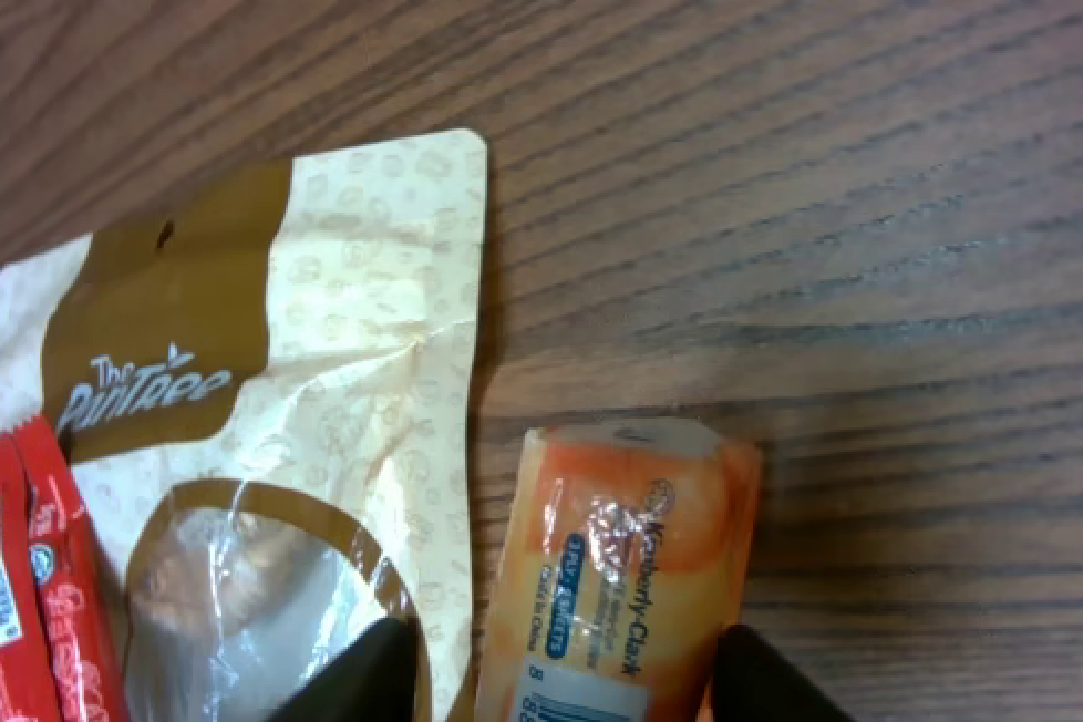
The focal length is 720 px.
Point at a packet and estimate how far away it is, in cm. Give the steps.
Pixel: (616, 596)
Endpoints: (494, 594), (720, 631)
Span in pixels = sqrt((720 - 494)^2 + (631 - 594)^2) = 229 px
Physical span ≈ 2.8 cm
Depth = focal length * physical span / span in pixels = 720 * 2.8 / 229 = 8.8 cm
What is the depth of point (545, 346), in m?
0.144
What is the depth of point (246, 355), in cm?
13.9
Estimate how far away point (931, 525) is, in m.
0.119
